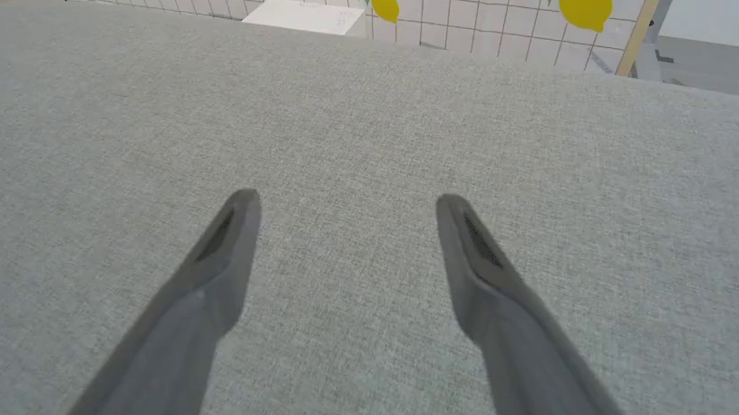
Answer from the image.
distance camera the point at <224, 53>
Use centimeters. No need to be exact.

Estimated at 32cm.

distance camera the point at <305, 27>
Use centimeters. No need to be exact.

Estimated at 80cm.

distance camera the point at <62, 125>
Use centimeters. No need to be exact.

Estimated at 26cm.

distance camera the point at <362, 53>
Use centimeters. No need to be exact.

Estimated at 32cm.

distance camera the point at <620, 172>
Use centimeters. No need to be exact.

Estimated at 23cm.

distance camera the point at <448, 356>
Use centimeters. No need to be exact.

Estimated at 16cm.

